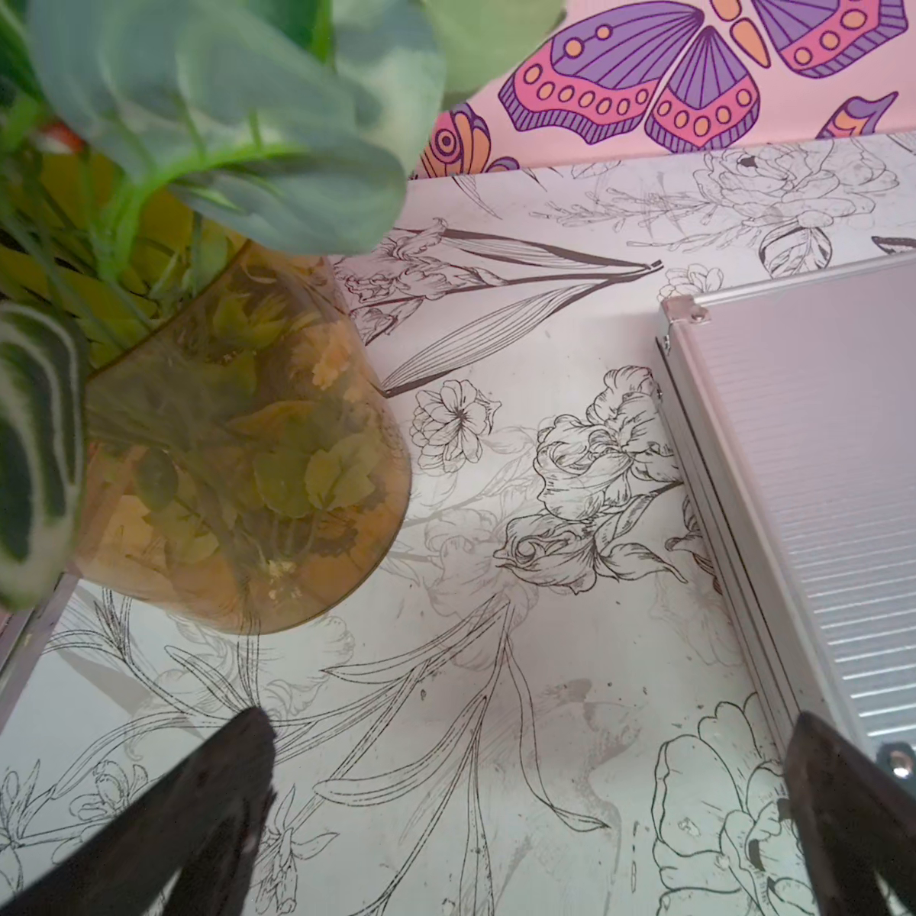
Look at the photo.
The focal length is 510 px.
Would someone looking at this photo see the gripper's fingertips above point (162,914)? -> Yes
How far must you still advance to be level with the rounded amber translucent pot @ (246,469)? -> 4.0 in
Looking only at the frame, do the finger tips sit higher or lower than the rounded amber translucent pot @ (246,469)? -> Lower
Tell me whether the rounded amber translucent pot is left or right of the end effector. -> Left
